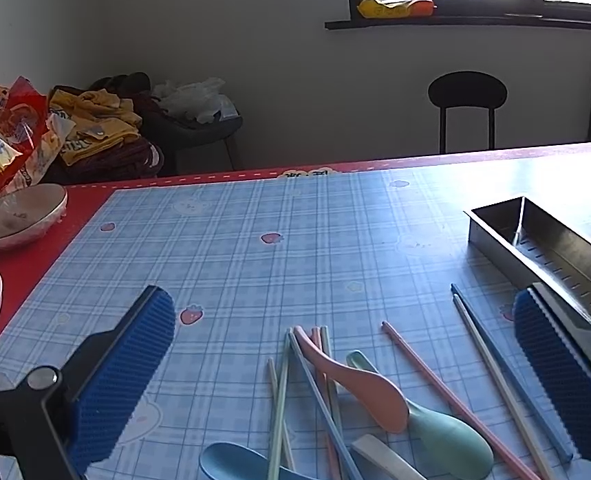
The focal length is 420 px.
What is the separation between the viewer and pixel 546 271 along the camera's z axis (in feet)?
1.340

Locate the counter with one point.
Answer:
(221,240)

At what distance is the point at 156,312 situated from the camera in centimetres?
10.5

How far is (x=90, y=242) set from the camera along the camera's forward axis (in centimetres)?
58.2

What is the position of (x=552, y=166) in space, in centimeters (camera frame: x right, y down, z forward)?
(43.8, -11.5, 62.0)

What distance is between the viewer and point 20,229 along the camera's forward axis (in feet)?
1.855

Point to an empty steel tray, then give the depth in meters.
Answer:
(587, 274), 0.379 meters

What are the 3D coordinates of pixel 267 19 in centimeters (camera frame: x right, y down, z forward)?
(-10.3, -69.8, 122.6)

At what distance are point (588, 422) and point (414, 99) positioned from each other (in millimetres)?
1415

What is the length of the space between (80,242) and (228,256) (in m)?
0.250

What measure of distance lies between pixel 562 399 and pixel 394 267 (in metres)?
0.392

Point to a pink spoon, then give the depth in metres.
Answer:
[369,390], 0.306 metres

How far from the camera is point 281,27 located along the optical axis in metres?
1.239

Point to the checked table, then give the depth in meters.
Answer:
(276, 240), 0.542 meters

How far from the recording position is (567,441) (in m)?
0.239

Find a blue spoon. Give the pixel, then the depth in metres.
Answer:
[235, 469], 0.265 metres

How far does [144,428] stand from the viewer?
1.025 ft

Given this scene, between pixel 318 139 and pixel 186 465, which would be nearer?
pixel 186 465

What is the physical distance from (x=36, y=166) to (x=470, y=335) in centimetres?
86.0

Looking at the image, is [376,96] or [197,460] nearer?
[197,460]

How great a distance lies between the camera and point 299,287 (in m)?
0.454

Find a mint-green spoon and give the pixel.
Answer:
(448, 432)

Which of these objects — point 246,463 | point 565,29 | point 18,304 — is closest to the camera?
point 246,463
